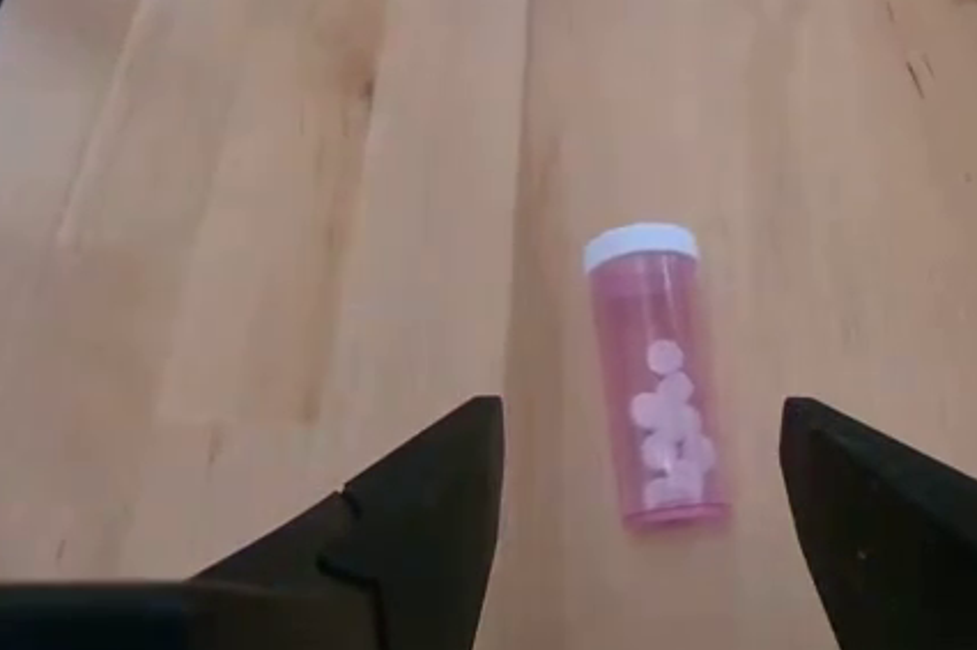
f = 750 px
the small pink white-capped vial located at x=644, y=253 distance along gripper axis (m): 0.06
